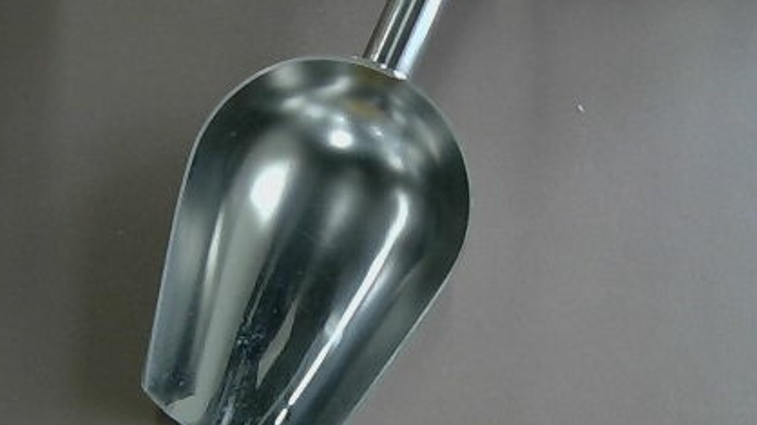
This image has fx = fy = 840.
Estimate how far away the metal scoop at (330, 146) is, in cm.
28.9
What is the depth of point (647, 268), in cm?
32.8
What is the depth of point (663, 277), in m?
0.328
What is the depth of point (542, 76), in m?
0.326
